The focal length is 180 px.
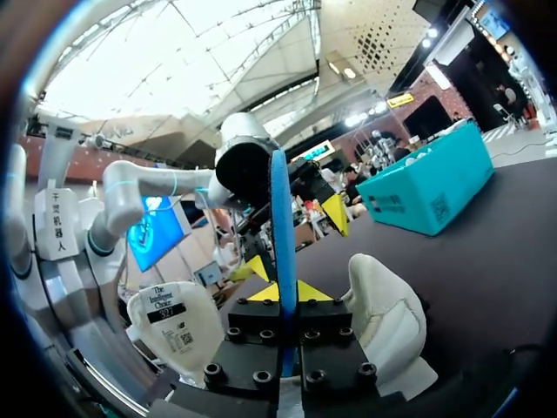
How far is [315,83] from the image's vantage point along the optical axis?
501.8cm

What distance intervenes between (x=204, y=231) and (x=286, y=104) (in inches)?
184.69

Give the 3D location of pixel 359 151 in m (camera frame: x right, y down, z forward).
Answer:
(2.385, -2.212, 5.860)

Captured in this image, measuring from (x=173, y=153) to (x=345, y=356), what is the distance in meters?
5.90

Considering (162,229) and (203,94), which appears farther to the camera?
(203,94)

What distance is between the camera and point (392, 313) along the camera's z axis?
8.3 cm

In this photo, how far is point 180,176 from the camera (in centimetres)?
46.9

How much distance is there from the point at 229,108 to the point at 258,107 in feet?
3.44

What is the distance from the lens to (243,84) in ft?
12.96

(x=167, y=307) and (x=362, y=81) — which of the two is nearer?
(x=167, y=307)

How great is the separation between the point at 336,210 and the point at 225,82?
509.5 cm

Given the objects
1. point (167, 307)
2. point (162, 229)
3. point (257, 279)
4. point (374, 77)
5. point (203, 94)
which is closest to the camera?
point (167, 307)

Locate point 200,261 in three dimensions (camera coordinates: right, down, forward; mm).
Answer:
(-1777, 933, 3223)

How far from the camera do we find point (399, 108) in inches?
173.46

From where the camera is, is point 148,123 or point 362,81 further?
point 362,81

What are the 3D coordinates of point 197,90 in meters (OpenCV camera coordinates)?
(-2.282, -3.049, 3.318)

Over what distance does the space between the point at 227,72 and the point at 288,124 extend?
3.03 meters

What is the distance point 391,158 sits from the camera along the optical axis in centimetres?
367.3

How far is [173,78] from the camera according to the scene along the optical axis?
258.4cm

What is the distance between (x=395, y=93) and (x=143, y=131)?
733.8 cm

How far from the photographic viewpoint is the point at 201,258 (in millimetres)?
3325

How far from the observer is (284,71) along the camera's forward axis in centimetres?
420.5

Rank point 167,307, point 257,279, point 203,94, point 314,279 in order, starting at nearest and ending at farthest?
point 167,307 → point 314,279 → point 257,279 → point 203,94
